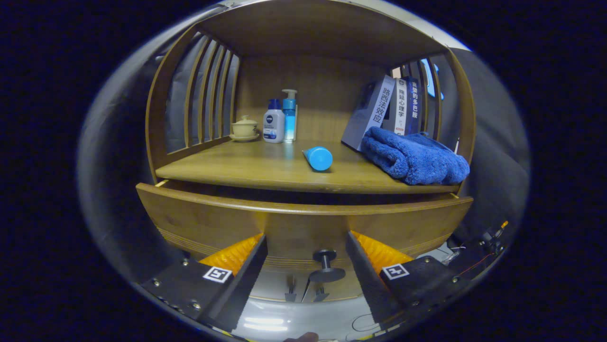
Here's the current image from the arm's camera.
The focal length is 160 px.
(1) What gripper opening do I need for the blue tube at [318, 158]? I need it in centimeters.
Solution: I'd say 3.4 cm.
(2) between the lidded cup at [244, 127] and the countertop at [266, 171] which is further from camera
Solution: The more distant is the lidded cup.
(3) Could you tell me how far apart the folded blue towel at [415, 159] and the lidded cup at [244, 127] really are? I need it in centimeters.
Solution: About 40.3 cm apart.
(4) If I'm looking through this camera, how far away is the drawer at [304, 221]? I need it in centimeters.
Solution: About 13.7 cm from the camera.
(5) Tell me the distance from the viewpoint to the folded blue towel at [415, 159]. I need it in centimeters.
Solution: Somewhere near 16.5 cm.
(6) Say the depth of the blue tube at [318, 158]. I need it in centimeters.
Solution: It's 20.5 cm away.
